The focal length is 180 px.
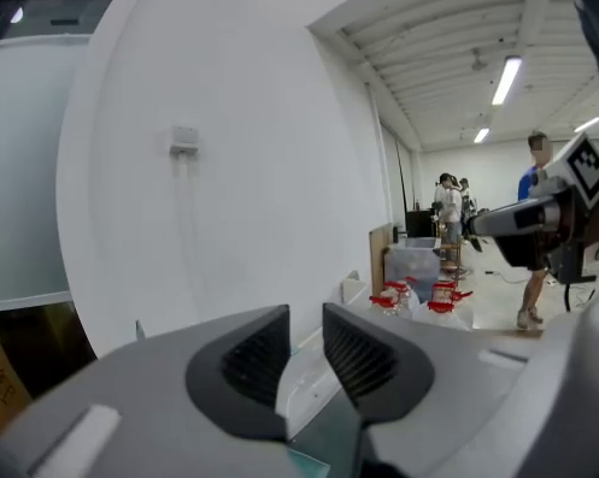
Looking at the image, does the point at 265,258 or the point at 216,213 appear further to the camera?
the point at 265,258

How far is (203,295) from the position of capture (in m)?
0.550

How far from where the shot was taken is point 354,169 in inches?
50.68

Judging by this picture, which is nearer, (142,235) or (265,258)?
(142,235)

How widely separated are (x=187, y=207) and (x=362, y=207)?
1.219 meters

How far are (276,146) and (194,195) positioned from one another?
0.425 meters

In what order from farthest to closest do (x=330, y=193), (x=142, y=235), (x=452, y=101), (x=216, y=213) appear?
1. (x=452, y=101)
2. (x=330, y=193)
3. (x=216, y=213)
4. (x=142, y=235)

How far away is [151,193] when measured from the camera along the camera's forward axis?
1.390 ft

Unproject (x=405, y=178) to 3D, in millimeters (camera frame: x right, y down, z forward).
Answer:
(2308, -1265, 3465)

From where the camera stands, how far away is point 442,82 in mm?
1607

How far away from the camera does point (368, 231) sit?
1466mm

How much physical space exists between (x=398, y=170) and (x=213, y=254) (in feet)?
11.598

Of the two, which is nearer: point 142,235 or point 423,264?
point 142,235

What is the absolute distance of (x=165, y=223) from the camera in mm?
461

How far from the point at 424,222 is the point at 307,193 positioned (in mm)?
2300

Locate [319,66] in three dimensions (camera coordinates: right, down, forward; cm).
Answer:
(14.9, -122.9, 96.3)

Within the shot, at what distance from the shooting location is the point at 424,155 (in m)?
4.410

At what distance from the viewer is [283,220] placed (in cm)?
79.1

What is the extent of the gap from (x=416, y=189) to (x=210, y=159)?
5193 millimetres

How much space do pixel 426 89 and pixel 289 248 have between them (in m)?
3.178

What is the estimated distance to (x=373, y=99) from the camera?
1.660m

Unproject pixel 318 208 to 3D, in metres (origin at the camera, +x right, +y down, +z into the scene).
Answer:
(0.104, -0.162, 0.965)

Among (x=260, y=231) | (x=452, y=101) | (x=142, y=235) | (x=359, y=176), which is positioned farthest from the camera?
(x=452, y=101)
